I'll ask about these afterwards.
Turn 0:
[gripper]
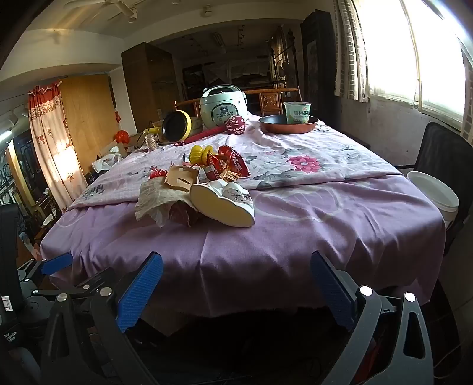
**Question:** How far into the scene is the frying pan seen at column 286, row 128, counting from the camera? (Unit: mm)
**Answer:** 622 millimeters.

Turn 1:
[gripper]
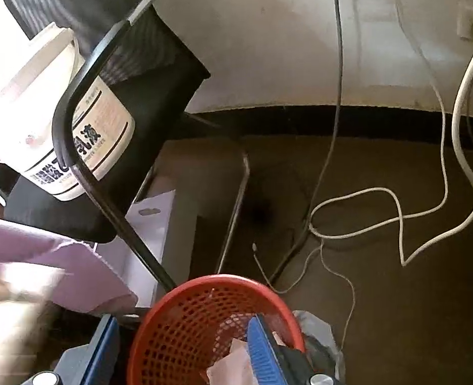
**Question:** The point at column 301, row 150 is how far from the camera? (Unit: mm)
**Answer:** 970 millimeters.

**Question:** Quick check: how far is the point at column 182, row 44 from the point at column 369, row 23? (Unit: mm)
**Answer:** 443 millimeters.

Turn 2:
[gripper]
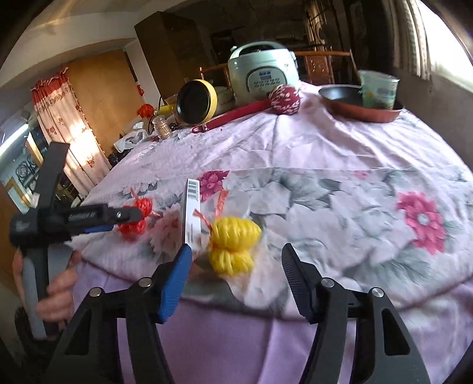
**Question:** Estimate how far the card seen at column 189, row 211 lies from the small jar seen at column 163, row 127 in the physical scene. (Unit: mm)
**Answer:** 457 millimeters.

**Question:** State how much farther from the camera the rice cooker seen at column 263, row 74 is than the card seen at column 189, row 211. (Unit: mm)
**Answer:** 228 millimeters.

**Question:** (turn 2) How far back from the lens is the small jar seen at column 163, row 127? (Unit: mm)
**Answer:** 511 millimeters.

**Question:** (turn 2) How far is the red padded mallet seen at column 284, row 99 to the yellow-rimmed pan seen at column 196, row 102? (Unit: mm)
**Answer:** 278 millimeters.

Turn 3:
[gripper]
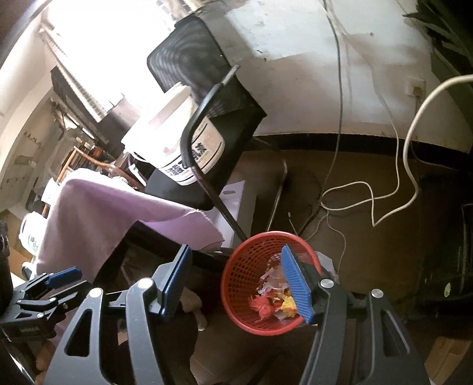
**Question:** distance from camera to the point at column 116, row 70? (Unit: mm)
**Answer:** 861 millimeters.

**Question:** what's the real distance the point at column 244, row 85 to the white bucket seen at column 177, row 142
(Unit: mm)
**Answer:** 546 millimeters.

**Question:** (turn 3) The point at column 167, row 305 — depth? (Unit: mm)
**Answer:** 64 millimeters.

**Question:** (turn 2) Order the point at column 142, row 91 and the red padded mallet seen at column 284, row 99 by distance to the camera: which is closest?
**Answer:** The red padded mallet seen at column 284, row 99.

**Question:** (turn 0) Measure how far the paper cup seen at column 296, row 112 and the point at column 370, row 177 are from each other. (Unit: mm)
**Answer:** 406 millimeters.

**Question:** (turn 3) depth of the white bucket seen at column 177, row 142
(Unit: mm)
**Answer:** 457 millimeters.

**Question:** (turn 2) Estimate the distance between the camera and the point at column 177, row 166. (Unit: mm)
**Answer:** 348 millimeters.

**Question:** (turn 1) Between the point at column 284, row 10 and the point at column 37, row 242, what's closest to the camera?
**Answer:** The point at column 37, row 242.

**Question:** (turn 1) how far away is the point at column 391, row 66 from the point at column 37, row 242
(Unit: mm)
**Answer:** 818 millimeters.

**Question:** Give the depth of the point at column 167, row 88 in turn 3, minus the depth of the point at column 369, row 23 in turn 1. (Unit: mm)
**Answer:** 107 millimeters.

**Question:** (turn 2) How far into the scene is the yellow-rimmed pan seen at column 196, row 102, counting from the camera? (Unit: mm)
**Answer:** 504 millimeters.

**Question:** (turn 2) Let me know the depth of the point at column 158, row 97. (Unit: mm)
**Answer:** 2061 millimeters.

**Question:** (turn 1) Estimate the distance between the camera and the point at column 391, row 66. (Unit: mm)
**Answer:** 679 millimeters.

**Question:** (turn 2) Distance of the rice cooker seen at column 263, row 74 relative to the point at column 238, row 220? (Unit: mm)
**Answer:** 447 millimeters.

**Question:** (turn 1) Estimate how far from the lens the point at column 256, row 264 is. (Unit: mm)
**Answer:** 802 millimeters.

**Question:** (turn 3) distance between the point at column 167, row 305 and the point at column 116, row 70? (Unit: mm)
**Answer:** 1576 millimeters.

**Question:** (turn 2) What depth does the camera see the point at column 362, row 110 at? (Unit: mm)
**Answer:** 302 millimeters.

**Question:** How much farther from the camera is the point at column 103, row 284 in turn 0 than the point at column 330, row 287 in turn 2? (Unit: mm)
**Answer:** 56 millimeters.

